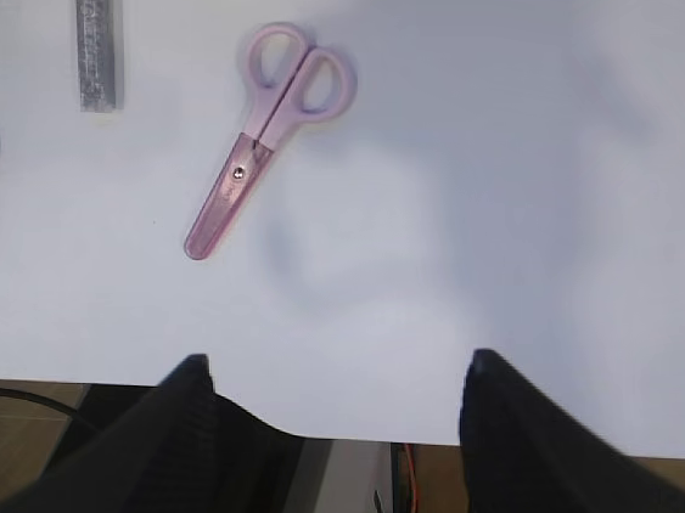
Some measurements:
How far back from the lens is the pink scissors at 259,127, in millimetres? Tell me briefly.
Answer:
284 mm from the camera.
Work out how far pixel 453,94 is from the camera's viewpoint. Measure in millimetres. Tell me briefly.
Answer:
275 mm or so.
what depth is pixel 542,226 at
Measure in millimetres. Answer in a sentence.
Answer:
It's about 282 mm away.
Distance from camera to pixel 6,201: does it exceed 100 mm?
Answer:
yes
